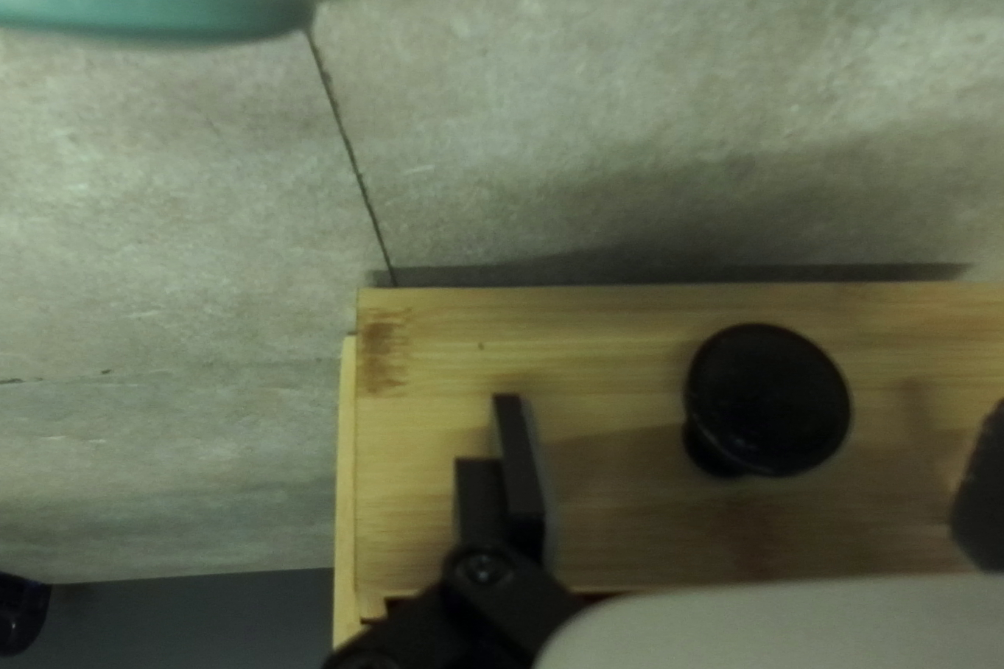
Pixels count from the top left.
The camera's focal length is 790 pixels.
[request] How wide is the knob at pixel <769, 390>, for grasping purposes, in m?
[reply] 0.034 meters wide.
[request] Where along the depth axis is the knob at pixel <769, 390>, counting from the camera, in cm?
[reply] I'd estimate 16.0 centimeters.
